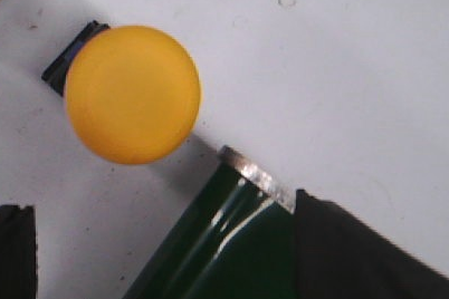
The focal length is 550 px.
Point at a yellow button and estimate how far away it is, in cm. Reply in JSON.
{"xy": [132, 93], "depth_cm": 15.2}
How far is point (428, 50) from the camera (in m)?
0.266
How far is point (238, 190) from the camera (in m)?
0.171
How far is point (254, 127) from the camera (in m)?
0.246
